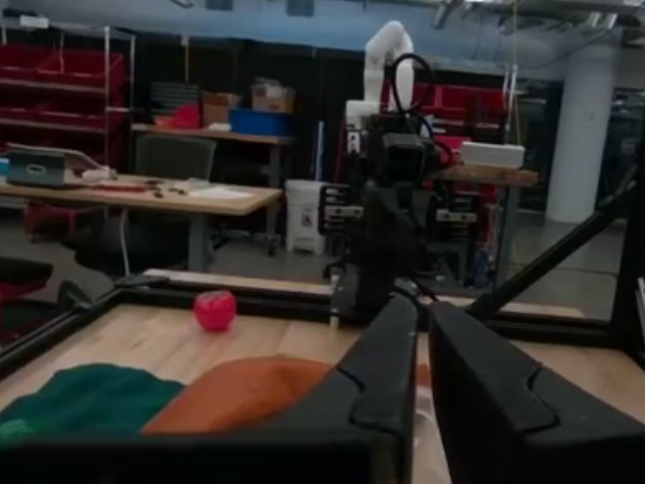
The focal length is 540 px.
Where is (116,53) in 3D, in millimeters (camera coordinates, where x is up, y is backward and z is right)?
(1579, -4648, -1711)

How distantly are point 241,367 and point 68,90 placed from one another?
4.680 metres

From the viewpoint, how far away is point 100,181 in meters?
2.549

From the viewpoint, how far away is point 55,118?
4.236 m

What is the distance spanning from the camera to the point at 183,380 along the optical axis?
1.915 ft

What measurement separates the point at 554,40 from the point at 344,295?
4.913 meters

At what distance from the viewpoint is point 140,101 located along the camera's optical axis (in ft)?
15.848

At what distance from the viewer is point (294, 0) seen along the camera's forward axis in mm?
4891

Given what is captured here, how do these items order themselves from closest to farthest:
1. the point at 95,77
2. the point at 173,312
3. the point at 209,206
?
the point at 173,312, the point at 209,206, the point at 95,77

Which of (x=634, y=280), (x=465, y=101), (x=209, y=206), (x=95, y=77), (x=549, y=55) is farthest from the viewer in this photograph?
(x=549, y=55)

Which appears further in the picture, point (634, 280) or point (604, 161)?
point (604, 161)

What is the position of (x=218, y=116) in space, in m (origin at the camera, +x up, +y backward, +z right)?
(1.038, -4.538, -0.853)

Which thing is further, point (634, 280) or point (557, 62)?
point (557, 62)

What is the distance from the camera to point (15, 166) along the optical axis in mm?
2305

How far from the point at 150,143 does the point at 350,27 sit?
2.563 m

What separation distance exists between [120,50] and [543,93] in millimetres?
3844

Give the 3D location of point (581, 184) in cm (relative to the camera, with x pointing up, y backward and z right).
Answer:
(54.5, -490.1, 247.0)

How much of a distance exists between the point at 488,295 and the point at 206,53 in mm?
4580

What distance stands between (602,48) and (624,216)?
15.953 feet

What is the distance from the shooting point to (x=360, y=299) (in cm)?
76.1

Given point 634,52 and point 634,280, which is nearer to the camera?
point 634,280

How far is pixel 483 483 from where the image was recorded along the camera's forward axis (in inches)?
2.81

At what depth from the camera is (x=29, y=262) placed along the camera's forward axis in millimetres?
2866
